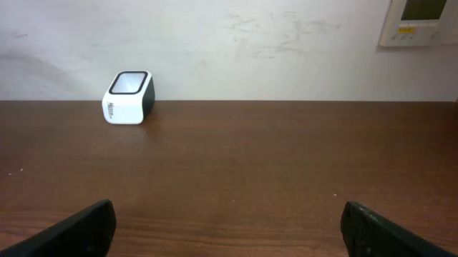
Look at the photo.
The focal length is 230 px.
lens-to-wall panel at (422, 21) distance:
50.3 centimeters
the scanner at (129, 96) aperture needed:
11.9 centimeters
